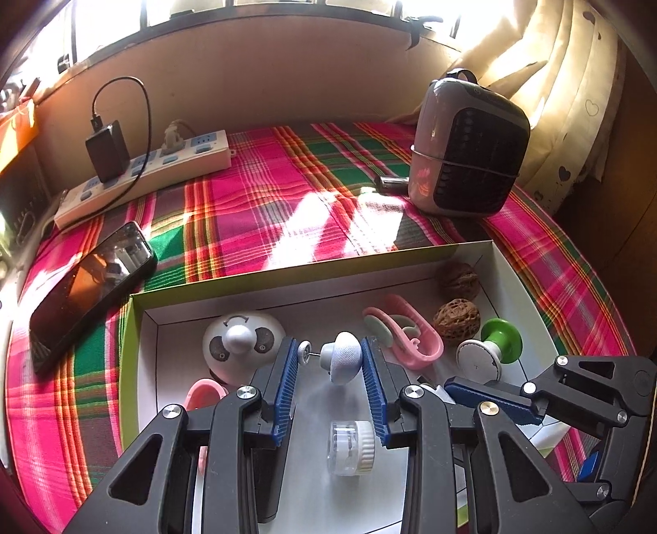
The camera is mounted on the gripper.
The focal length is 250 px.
What depth would a depth sensor at the camera report for point (333, 327) (inches)? No need to be exact. Digits only.
Answer:
6
From where this photo was taken, how far away is point (501, 422) (inches)? No need to be exact. Digits only.
Answer:
2
How far is point (121, 332) from where the picture was taken (inches)? No need to be exact. Digits only.
Answer:
5
Please report the distance between the lens and point (343, 357). Use inches. No need to be exact. Digits only.
Answer:
4
Which is closer to the camera if you compare point (311, 194) and point (164, 462)?
Answer:
point (164, 462)
Let me know the depth of point (317, 102). Use inches. No need to be exact. Digits only.
Answer:
14
